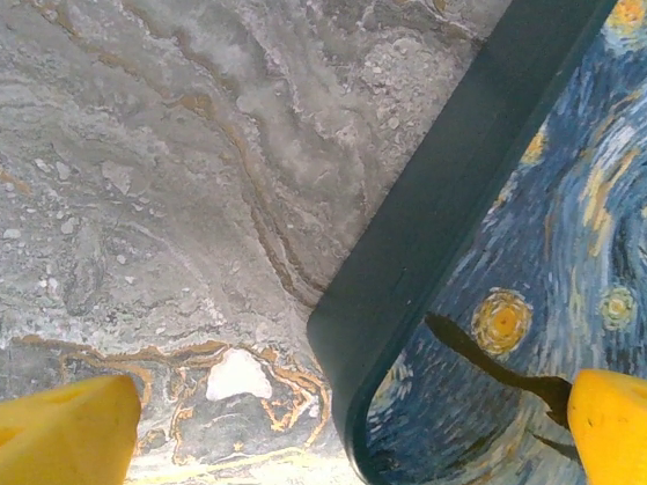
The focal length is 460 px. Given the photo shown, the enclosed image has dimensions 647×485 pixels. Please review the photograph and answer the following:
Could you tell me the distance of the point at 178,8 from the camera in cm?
14.4

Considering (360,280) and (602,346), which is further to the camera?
(360,280)

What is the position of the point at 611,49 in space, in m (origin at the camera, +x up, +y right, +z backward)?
(0.040, 0.059, -0.088)

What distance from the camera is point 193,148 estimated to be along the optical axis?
5.81 inches

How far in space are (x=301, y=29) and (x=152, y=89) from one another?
53 mm

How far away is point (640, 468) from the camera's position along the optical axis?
2.78 inches

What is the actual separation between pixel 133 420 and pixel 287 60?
0.115 metres

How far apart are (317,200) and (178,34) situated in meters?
0.069

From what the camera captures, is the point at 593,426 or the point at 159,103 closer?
the point at 593,426

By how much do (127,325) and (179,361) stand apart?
0.066ft

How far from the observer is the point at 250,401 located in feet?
0.513

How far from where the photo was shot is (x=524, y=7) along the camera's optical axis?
5.60 inches

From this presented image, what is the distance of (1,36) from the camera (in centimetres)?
13.6

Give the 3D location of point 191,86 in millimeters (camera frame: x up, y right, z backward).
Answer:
(50, -42, -146)

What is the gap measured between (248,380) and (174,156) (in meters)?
0.078

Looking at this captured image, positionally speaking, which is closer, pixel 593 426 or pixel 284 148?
pixel 593 426

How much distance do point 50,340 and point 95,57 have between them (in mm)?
89

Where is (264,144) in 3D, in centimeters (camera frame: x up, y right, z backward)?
(3.3, -1.9, -15.1)

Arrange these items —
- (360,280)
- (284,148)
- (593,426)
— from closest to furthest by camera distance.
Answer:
(593,426), (360,280), (284,148)

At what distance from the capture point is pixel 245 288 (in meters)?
0.153

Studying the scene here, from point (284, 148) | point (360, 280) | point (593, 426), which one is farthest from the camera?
point (284, 148)

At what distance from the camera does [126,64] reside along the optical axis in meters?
0.142

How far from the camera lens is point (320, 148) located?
0.154 meters
